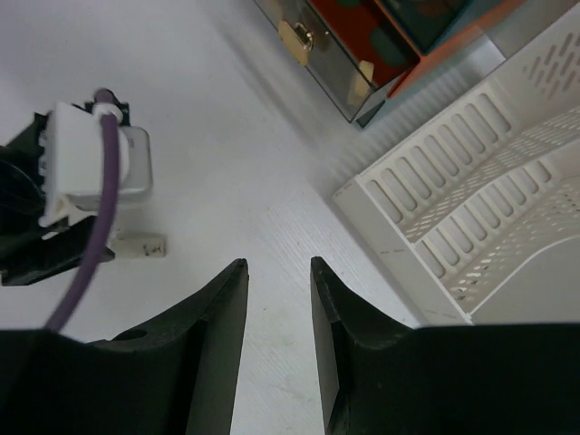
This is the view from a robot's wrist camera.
I'd like the distance from the camera to the spot at (393,47).
A) 44 inches B) 14 inches C) 25 inches
Answer: B
does the spot at (527,310) sit closer to the lens than the spot at (396,395) does
A) No B) Yes
Answer: A
Of the spot at (414,275) and the spot at (472,203), is the latter farther from the camera?
A) Yes B) No
Answer: A
Of the spot at (81,370) and the spot at (46,75), which is a longer way from the camera?
A) the spot at (81,370) B) the spot at (46,75)
Answer: B
Estimate the true distance between the spot at (527,310) and the spot at (46,75).
A) 22 inches B) 16 inches
Answer: A
Judging from the image, how far is the spot at (414,275) from the spot at (396,395)?
A) 13 inches B) 9 inches C) 19 inches
Answer: A
How far are the spot at (393,47) and the spot at (472,203) from each other?
A) 24 inches B) 8 inches C) 14 inches D) 42 inches
Answer: B
